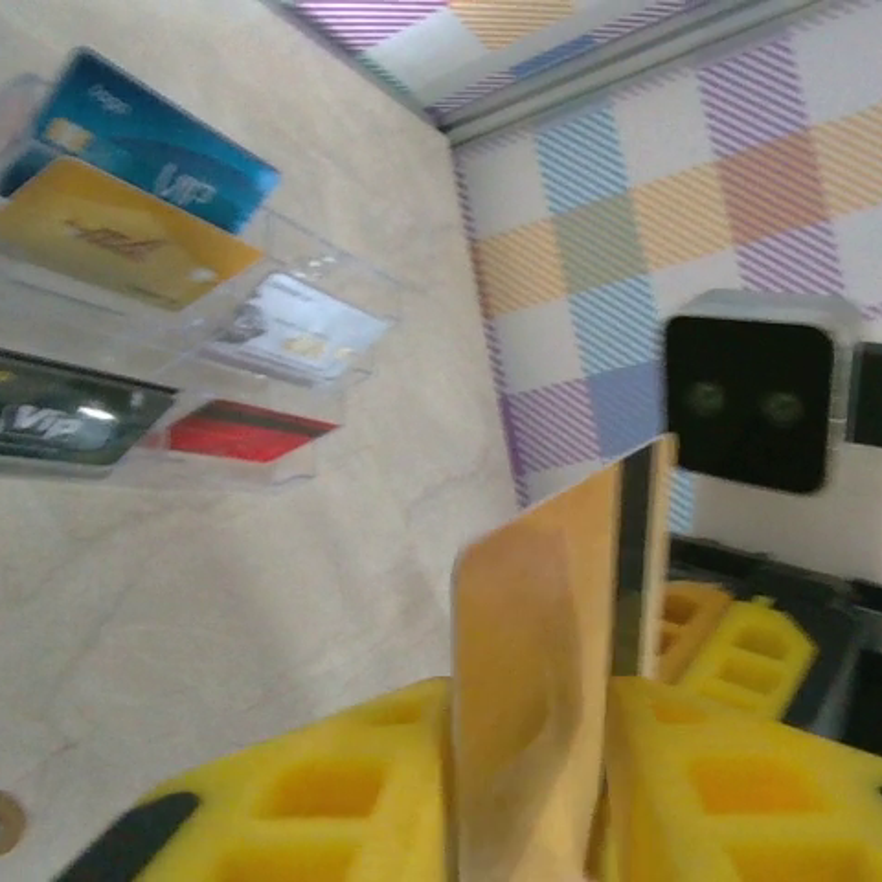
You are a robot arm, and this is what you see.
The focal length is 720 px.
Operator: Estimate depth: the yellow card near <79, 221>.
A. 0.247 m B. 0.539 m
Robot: A. 0.247 m
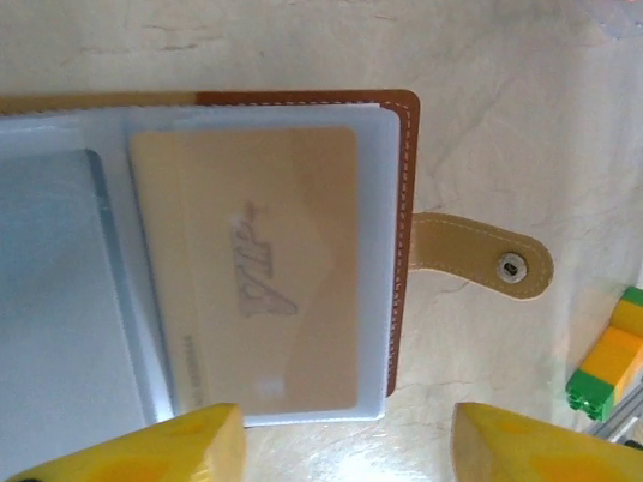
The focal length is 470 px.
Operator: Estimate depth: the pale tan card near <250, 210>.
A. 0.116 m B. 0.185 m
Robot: A. 0.116 m
